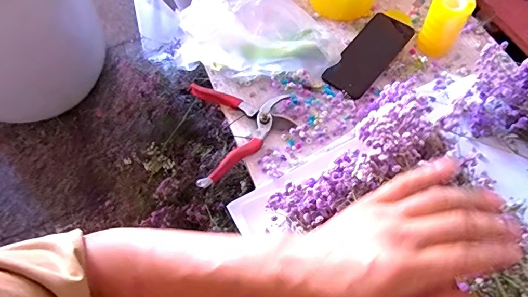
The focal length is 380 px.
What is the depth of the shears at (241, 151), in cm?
58.2
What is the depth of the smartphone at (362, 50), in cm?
63.0
